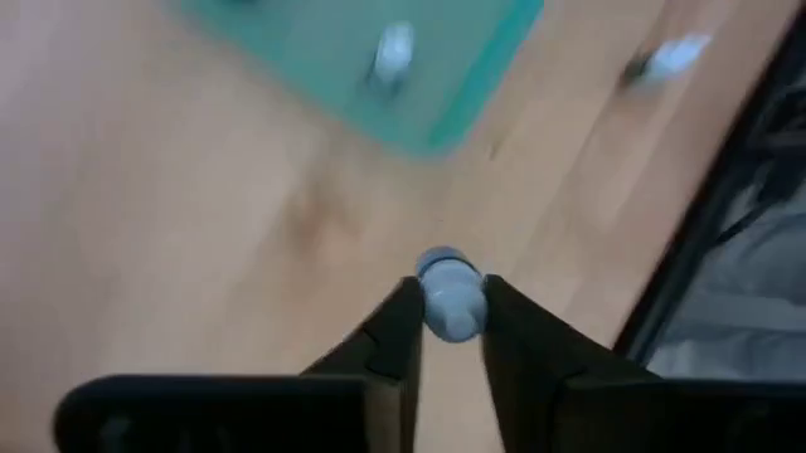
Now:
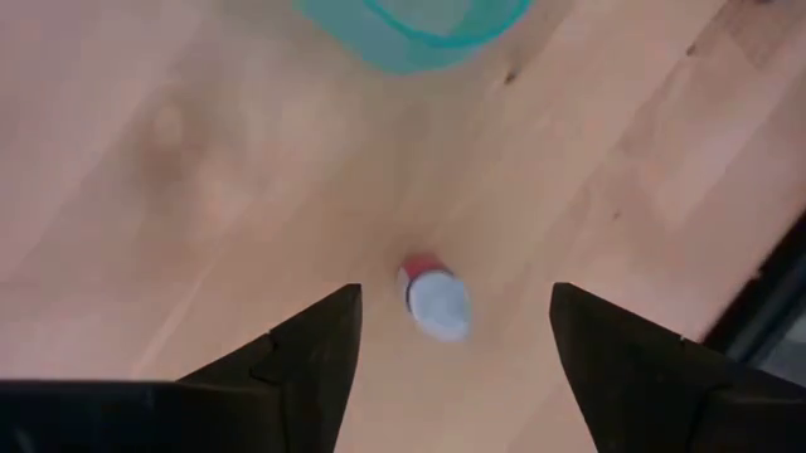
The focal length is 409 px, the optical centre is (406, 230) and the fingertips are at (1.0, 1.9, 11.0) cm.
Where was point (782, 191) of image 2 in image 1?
[673, 194]
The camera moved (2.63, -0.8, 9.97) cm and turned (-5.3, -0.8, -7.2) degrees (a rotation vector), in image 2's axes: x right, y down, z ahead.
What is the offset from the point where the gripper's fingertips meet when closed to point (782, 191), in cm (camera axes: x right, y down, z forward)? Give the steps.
Same point in image 1: (673, 194)
Lens distortion: small
Without the rotation = (673, 194) rotated by (5.3, 0.8, 7.2) degrees = (688, 190)
Parallax in x = 688 - 782 = -94 px
Pixels from centre = 688 - 406 = 282 px
Depth = (focal length · move right - pixels from centre · move ahead) / parallax = (409 · 2.63 - 282 · 9.97) / (-94) = (1075.67 - 2811.54) / (-94) = -1735.87 / (-94) = 18.5 cm
Right of the camera ≈ 17.3 cm
Down from the camera ≈ -1.8 cm
Offset = (right, down, depth) - fingertips = (17.3, -1.8, 18.5) - (1.0, 1.9, 11.0) = (16.3, -3.7, 7.5) cm
Is that point where the fingertips would close? no
